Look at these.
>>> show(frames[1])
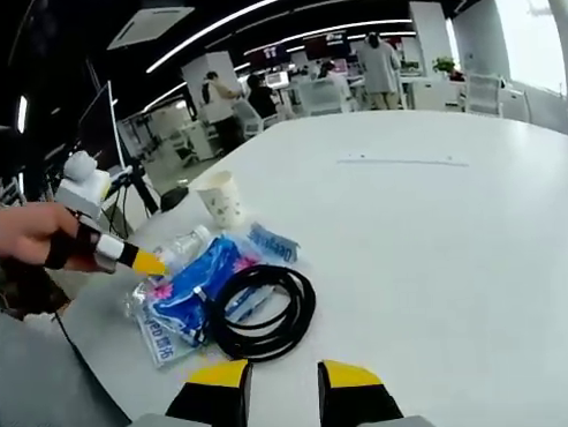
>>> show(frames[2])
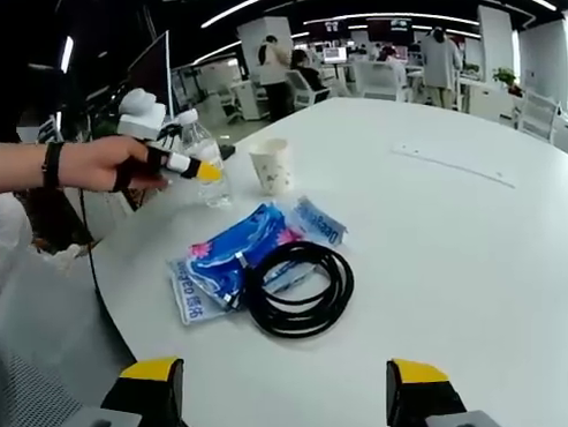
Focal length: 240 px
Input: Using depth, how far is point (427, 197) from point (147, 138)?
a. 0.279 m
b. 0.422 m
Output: b
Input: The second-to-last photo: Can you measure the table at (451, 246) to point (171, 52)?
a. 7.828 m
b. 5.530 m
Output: b
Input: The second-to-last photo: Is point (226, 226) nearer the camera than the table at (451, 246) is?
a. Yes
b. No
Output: b
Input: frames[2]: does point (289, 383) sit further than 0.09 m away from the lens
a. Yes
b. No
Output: a
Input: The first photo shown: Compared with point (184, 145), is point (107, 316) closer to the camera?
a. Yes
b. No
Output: a
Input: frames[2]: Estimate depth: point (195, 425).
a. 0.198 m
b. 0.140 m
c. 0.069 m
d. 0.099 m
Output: b
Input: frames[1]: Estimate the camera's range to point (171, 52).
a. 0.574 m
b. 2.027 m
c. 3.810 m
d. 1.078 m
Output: c
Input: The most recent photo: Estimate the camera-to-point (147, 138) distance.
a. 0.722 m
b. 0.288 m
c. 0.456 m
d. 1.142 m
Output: b
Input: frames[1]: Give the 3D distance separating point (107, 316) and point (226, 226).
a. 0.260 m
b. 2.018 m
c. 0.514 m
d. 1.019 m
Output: a
